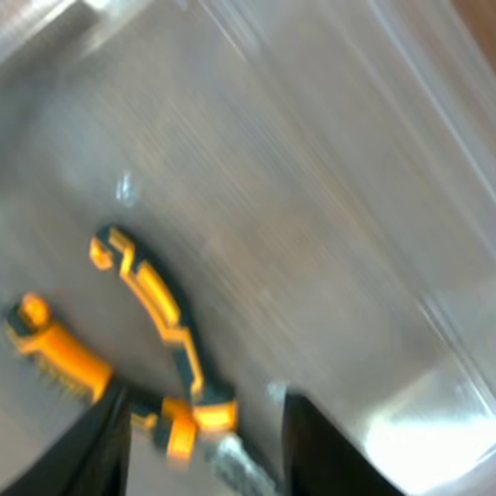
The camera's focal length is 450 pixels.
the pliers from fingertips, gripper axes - 0.8 cm left, 8.6 cm down, 8.0 cm forward
